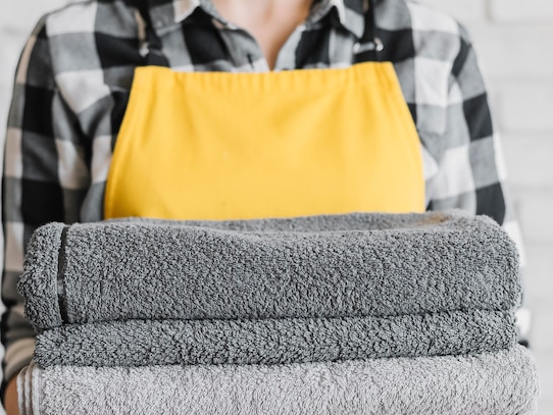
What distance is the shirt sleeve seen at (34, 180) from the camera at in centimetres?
116
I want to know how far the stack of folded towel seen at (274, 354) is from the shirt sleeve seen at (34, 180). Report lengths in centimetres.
39
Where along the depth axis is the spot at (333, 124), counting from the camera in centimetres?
110
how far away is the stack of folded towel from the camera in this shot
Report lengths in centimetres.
89
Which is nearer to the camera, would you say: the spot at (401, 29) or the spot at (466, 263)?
spot at (466, 263)
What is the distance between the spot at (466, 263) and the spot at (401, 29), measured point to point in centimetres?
35
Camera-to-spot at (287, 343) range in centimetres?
89
